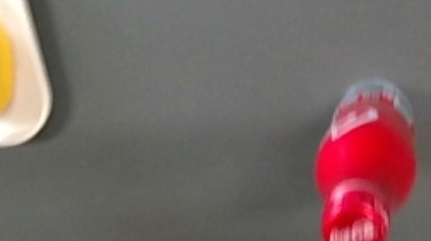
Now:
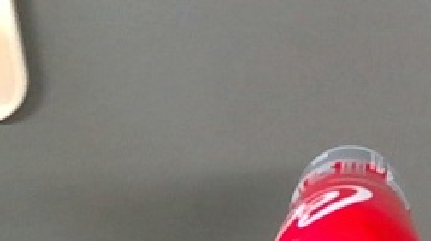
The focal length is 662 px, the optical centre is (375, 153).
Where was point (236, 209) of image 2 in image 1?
[281, 225]
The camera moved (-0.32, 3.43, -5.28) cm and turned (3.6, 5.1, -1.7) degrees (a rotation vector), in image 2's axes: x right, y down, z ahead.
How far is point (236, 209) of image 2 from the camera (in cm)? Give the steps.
Same point in image 1: (281, 225)
Lens distortion: small
Corrected for the turn = (281, 225) rotated by (-3.6, -5.1, 1.7) degrees = (216, 265)
Disparity in y = 265 - 209 = 56 px
Pixels from centre = 265 - 153 = 112 px
Depth = (focal length * move down - pixels from centre * move ahead) / disparity = (662 * 3.43 - 112 * (-5.28)) / 56 = (2270.66 - (-591.36)) / 56 = 2862.02 / 56 = 51.1 cm
